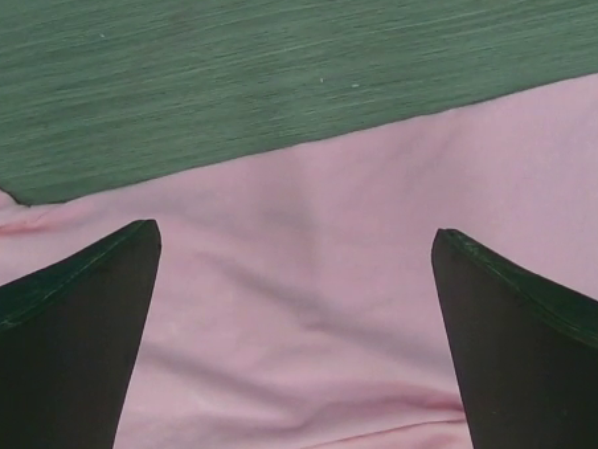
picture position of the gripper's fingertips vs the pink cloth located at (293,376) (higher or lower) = higher
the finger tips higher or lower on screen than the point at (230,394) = higher
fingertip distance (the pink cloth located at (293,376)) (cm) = 19.5
